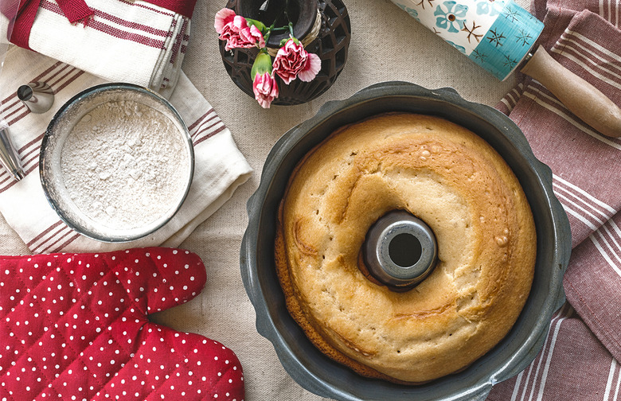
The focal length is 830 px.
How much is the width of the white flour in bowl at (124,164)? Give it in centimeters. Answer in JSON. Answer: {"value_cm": 11.8}
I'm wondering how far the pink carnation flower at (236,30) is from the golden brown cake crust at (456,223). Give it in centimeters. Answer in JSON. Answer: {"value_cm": 22.4}
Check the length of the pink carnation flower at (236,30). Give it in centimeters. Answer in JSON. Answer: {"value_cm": 4.4}
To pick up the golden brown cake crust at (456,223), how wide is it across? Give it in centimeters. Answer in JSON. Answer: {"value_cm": 20.1}
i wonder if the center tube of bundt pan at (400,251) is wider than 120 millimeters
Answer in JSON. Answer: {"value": false}
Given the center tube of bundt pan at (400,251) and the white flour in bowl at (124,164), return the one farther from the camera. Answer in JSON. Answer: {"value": "white flour in bowl"}
